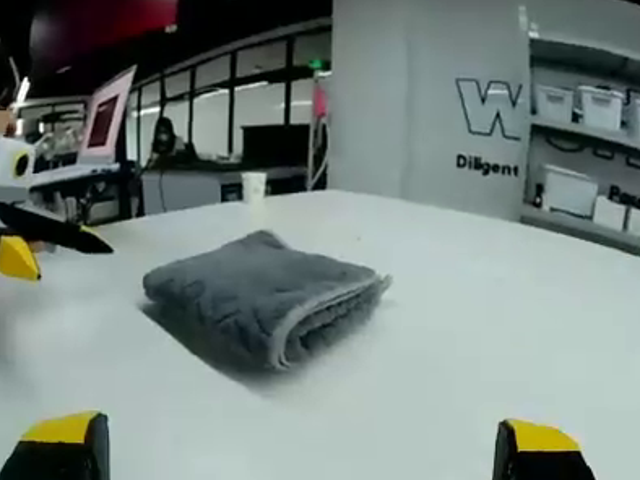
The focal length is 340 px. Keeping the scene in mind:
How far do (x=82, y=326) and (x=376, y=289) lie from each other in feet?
0.956

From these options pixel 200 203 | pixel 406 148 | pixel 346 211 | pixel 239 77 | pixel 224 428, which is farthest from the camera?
pixel 239 77

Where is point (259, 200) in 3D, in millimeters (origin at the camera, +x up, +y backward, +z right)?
(113, -949, -170)

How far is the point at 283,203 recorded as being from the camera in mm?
986

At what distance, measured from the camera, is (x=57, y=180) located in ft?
1.822

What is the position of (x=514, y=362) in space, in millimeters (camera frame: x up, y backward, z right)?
(-104, -254, 174)

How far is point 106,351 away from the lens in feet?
0.766

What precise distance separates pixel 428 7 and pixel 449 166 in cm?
143.4

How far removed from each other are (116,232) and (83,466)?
645 millimetres

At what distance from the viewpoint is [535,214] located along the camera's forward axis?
1.874 metres

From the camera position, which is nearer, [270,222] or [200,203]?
[270,222]

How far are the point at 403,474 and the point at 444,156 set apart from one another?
2.772 metres

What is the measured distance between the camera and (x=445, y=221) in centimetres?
86.5

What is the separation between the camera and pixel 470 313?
34.4 centimetres

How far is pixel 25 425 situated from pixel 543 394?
37.5cm

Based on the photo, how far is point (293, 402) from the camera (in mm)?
205

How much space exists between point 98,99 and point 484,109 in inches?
101.90

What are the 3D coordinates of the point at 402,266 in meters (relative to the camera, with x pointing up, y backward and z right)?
(-0.038, -0.489, 0.120)

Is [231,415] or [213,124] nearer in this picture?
[231,415]

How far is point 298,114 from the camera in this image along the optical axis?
12.491 ft

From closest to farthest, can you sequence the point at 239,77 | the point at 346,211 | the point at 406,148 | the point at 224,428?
the point at 224,428, the point at 346,211, the point at 406,148, the point at 239,77

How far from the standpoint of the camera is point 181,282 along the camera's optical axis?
0.940 ft
